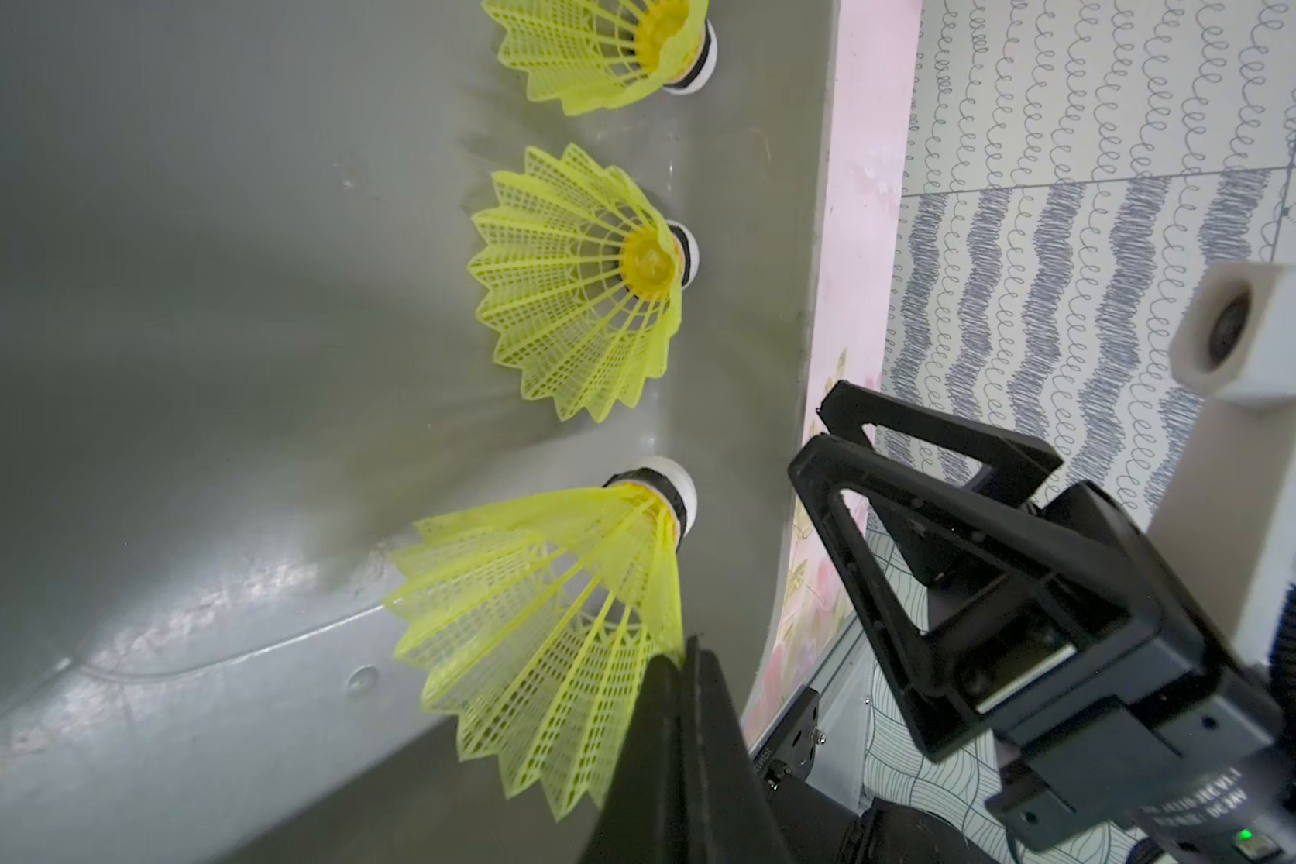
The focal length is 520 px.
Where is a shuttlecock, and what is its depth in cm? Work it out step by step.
Position in the image: (595, 6)
Edge pixels: (503, 26), (709, 26)
Size in pixels = 709 − 503 = 206 px
True size ≈ 6.0 cm
Depth = focal length × true size ÷ size in pixels = 520 × 6.0 ÷ 206 = 15.1 cm
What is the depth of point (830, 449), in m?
0.147
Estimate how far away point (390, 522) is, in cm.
13.5
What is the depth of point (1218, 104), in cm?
40.7
